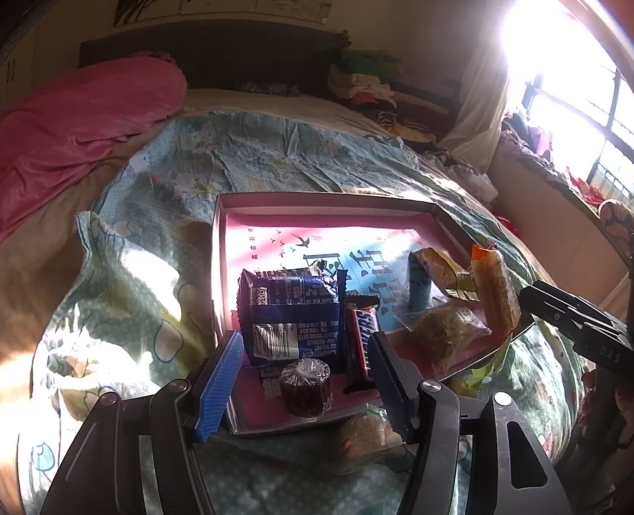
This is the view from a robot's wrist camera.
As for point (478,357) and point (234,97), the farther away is point (234,97).
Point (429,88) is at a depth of one hundred forty-three centimetres.
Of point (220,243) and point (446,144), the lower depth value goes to point (220,243).
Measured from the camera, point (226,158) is thirty-eight centimetres away.
